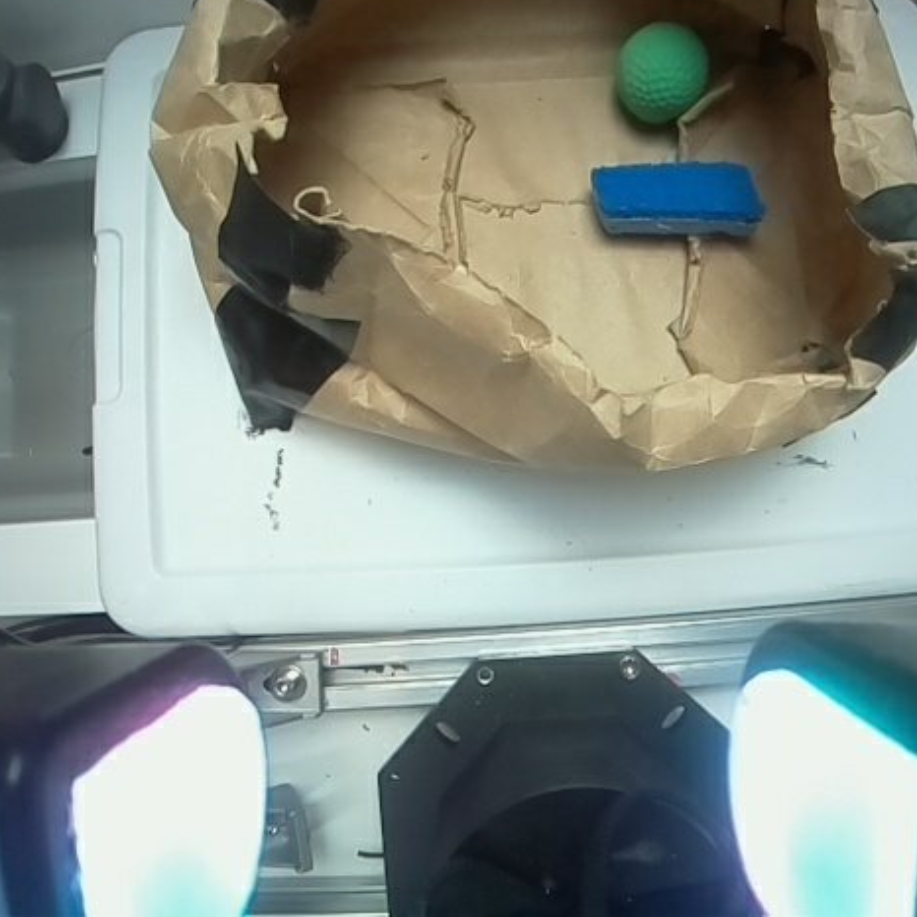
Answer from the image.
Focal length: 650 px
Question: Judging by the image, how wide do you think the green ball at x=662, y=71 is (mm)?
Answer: 46 mm

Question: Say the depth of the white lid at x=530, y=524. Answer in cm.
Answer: 29.6 cm

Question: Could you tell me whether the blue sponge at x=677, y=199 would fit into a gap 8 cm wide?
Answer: Yes

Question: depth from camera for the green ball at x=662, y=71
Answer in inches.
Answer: 11.2 in

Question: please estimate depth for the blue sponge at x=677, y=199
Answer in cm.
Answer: 28.5 cm

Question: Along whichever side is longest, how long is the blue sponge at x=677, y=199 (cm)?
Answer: 7.5 cm

